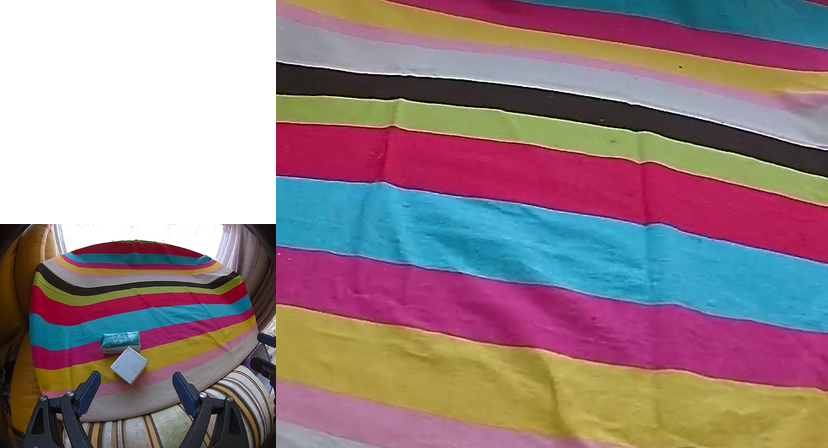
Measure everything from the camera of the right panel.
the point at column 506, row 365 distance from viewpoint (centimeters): 25.4
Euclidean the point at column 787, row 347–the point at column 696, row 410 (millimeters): 81
